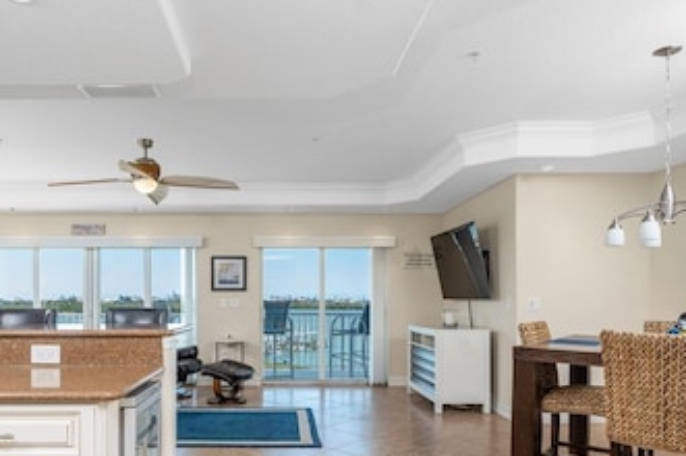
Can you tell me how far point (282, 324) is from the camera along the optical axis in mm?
7077

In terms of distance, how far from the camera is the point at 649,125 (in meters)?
4.48

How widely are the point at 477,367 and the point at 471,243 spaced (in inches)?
49.6

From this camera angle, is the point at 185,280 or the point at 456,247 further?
the point at 185,280

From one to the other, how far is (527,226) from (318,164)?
2.17 meters

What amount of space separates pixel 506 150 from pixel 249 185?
3.12 meters

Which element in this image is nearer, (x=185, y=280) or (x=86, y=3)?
(x=86, y=3)

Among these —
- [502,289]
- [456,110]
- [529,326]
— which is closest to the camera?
[529,326]

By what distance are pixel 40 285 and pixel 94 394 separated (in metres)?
6.51

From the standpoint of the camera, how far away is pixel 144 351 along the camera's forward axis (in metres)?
2.03

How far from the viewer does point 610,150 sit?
460 centimetres

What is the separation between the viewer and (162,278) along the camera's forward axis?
23.0 ft

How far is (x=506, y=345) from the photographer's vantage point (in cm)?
518

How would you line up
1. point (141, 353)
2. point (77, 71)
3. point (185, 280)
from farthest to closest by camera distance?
point (185, 280), point (77, 71), point (141, 353)

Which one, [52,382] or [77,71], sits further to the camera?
[77,71]

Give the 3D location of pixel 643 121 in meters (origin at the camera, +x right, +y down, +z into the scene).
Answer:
(2.26, -0.76, 4.50)

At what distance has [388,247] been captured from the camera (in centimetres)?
723

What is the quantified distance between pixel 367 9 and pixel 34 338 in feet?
6.62

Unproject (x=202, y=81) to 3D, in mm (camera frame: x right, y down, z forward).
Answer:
(-848, -829, 3106)

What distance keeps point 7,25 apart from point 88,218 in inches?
203

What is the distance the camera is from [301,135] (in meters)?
4.74

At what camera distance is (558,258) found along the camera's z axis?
5093 mm

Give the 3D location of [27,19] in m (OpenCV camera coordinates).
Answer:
(-1.32, -0.85, 2.14)
